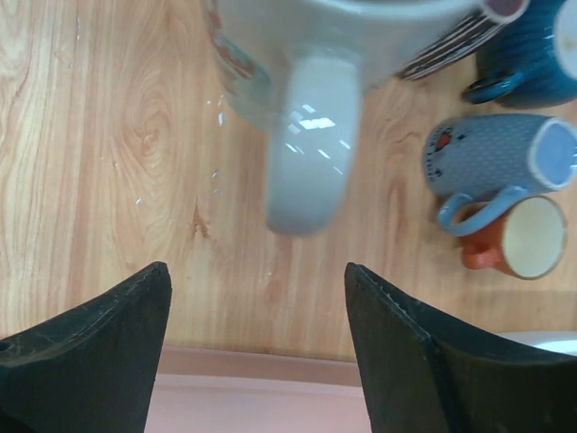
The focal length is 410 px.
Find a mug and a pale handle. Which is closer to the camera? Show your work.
Mug: pixel (498, 157), depth ≈ 27.0 cm
Pale handle: pixel (316, 126), depth ≈ 9.7 cm
Compare the depths: 9.7 < 27.0
Answer: pale handle
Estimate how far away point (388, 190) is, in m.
0.326
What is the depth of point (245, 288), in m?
0.298
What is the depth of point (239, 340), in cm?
30.1
